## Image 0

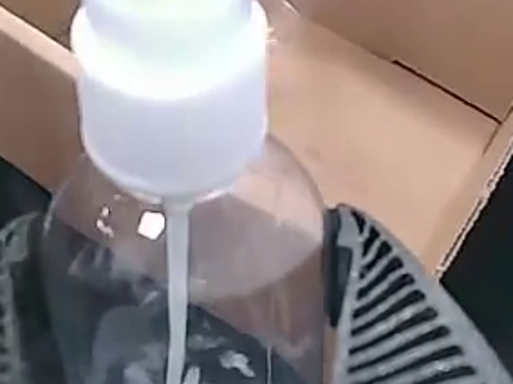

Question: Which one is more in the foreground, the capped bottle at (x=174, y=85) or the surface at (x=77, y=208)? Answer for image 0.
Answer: the capped bottle at (x=174, y=85)

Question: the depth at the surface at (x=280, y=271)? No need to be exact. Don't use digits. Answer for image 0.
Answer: one hundred twelve millimetres

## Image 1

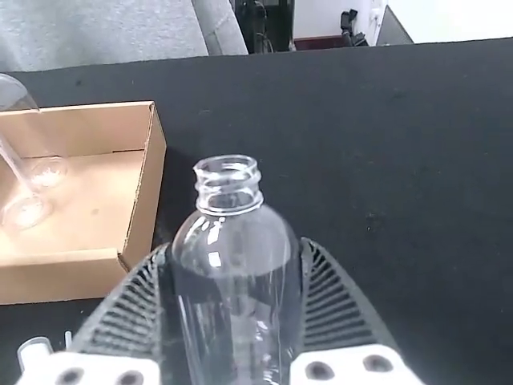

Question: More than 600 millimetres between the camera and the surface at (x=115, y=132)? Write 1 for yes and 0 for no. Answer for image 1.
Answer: 0

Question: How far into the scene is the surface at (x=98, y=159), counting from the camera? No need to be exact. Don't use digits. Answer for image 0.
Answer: one hundred four millimetres

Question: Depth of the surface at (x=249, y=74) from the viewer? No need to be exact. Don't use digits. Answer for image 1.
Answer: three hundred eighty-two millimetres

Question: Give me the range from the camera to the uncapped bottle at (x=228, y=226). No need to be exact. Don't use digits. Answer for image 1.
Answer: one hundred eight millimetres

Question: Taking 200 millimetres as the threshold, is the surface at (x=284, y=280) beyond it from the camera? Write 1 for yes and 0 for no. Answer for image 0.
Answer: 0

